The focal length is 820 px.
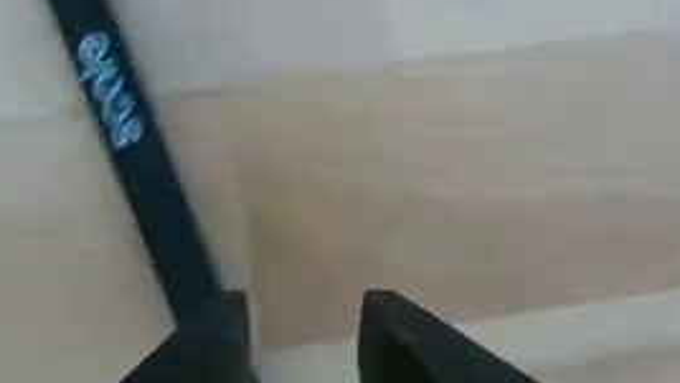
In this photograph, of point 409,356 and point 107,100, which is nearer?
point 409,356

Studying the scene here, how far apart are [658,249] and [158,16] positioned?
9.9 cm

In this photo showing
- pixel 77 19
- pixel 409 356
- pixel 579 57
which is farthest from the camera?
pixel 579 57

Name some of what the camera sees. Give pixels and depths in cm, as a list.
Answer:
- thin black pen [90, 92]: 13.3 cm

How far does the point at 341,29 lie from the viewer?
0.145 m

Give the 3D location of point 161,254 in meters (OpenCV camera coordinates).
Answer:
(-0.031, 0.011, 0.138)

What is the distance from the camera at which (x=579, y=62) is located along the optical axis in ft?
0.500

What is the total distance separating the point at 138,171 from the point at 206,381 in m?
0.065

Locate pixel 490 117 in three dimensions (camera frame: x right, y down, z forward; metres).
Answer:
(0.026, -0.013, 0.151)

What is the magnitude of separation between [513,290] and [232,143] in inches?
2.26

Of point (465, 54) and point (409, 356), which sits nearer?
point (409, 356)

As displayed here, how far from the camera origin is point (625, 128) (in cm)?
15.5

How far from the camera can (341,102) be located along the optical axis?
5.74 inches

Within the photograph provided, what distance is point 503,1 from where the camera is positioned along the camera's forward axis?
149 mm

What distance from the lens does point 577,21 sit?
152 mm

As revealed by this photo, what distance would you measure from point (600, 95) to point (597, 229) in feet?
0.079

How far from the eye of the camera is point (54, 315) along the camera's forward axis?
0.140 meters

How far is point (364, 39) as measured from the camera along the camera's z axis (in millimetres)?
146
